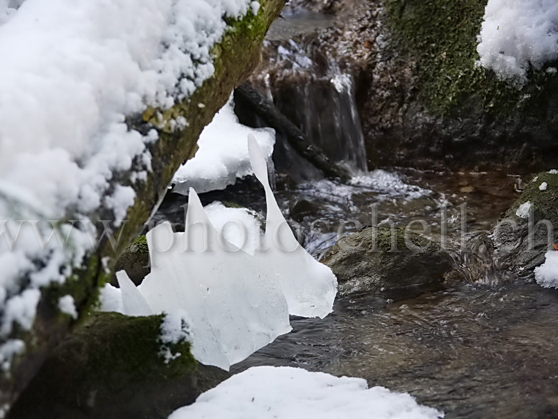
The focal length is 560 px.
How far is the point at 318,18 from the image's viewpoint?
29.6ft

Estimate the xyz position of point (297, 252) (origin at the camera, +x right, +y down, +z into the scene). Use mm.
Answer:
(107, 254, 3282)

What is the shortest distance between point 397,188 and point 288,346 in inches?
156

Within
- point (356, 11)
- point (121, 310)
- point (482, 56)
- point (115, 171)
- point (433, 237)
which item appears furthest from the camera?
point (356, 11)

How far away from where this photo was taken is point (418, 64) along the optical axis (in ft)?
24.2

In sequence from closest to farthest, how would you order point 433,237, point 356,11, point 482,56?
point 433,237 < point 482,56 < point 356,11

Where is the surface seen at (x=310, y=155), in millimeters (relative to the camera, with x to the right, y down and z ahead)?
(401, -693, 7154)

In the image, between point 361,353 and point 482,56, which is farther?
point 482,56

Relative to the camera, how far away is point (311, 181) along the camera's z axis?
7.19m

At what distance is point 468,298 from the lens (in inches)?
156

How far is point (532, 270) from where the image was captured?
168 inches

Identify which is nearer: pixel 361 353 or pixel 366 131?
pixel 361 353

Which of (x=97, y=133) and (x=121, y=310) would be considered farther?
(x=121, y=310)

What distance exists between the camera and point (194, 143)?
262cm

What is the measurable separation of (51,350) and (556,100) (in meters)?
6.19

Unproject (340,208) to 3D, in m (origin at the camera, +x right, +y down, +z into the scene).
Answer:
(0.71, -0.01, 6.42)

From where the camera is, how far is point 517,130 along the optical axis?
670cm

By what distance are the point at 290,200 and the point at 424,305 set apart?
301 cm

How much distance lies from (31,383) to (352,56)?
6.68m

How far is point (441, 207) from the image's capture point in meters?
6.21

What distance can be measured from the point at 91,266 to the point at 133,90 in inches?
28.7

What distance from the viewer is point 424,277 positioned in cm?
433

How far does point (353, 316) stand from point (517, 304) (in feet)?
3.52
